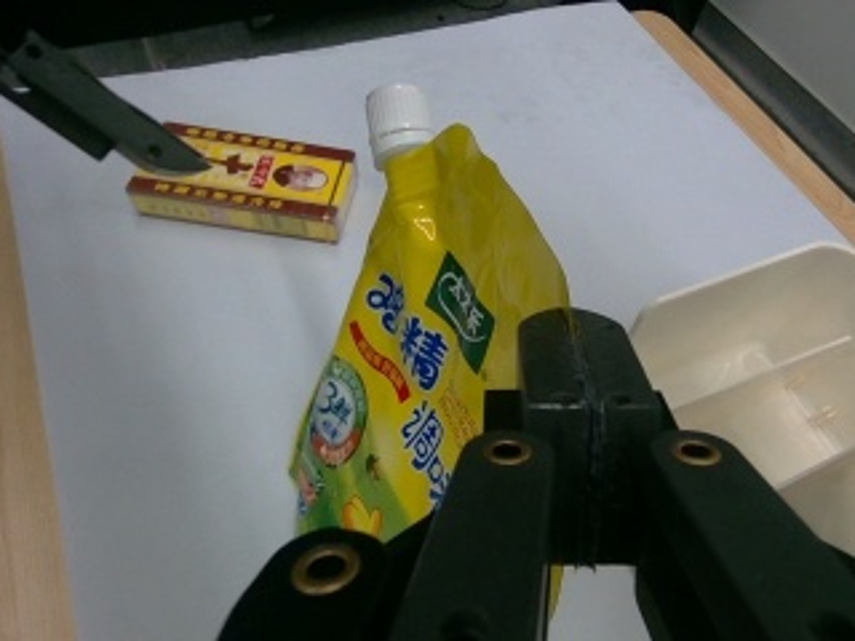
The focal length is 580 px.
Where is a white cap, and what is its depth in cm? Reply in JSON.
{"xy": [399, 124], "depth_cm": 16.9}
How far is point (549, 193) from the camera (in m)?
0.40
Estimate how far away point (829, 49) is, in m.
1.36
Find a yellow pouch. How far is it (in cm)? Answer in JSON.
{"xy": [463, 273], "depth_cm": 16.1}
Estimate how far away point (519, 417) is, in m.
0.09
